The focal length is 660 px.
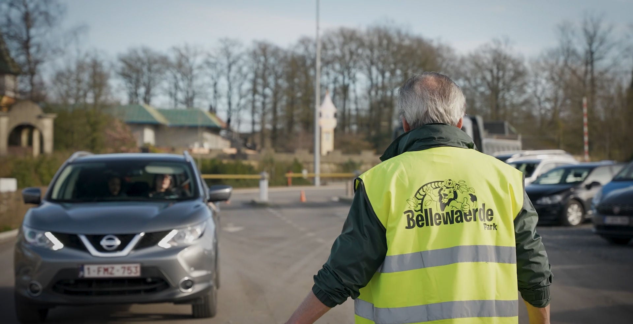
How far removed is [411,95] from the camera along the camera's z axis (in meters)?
2.54

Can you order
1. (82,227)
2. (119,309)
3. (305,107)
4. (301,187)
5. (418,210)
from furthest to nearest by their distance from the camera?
(305,107) > (301,187) > (119,309) > (82,227) > (418,210)

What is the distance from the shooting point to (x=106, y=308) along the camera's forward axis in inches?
267

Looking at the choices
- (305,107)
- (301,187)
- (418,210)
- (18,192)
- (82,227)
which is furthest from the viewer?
(305,107)

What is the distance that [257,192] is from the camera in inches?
1421

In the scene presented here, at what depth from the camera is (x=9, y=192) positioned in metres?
15.2

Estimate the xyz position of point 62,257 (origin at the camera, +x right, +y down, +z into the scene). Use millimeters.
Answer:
(-2121, 797, 5480)

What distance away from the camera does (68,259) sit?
5.46m

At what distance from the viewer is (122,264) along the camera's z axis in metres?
5.48

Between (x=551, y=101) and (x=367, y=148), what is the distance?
18.1 m

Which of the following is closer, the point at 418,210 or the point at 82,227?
the point at 418,210

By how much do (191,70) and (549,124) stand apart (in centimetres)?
3442

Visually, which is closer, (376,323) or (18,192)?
(376,323)

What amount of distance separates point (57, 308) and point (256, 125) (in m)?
60.6

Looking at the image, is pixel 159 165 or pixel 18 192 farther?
pixel 18 192

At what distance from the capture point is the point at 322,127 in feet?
185

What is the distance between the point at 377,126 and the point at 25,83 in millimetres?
33980

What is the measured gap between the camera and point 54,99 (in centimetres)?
4644

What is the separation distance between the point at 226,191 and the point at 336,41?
184 ft

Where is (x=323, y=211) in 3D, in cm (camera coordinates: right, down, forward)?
(22, 156, 2081)

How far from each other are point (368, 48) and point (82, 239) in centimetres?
5778

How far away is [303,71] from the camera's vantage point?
203 ft

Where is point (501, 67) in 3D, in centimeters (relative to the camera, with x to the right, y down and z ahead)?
(1716, -874, 6091)
